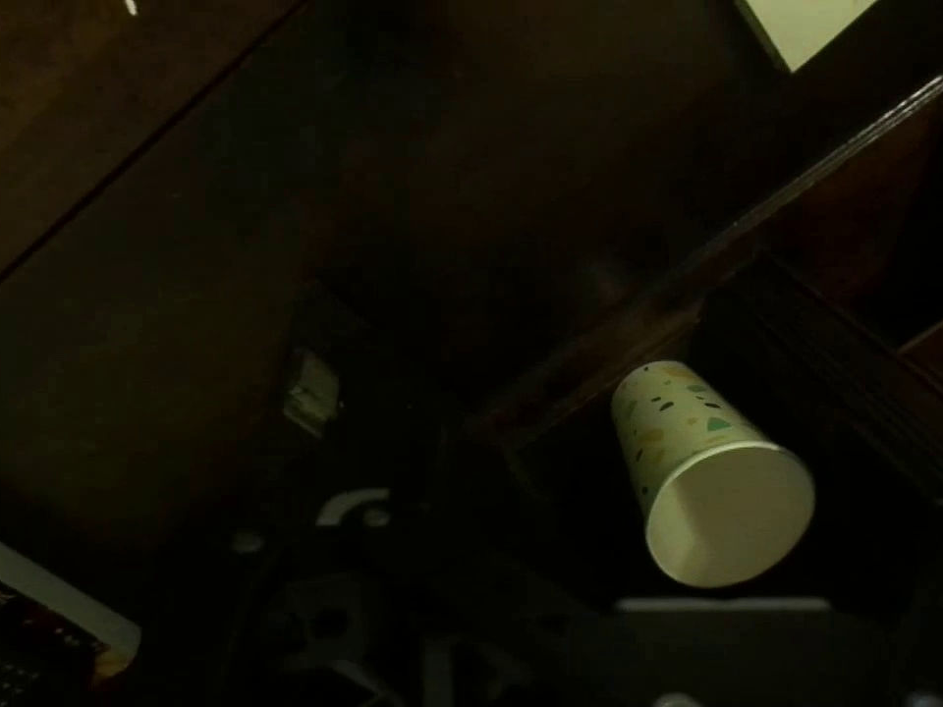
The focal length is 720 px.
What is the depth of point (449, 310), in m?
0.407
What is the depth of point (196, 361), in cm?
39.9
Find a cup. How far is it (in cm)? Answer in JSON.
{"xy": [724, 484], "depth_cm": 34.6}
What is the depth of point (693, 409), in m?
0.376
